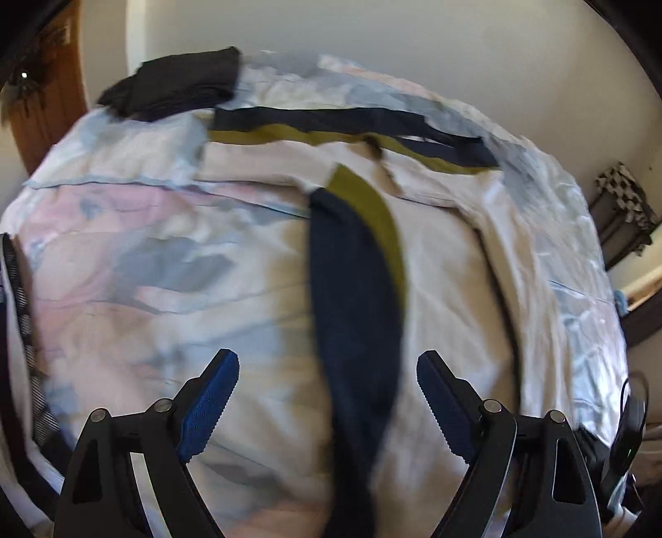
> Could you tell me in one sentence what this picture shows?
Two open gripper jaws with blue pads face a bed with a pastel-patterned cover, on which a cream, navy and olive garment is spread out and a dark folded cloth lies near the far corner.
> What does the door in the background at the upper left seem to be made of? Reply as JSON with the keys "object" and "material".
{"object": "door", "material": "wood"}
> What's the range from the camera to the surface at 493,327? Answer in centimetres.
26.1 centimeters
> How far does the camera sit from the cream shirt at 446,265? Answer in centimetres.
29.1 centimeters
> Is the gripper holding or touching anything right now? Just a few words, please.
Nothing, the jaws are open and empty.
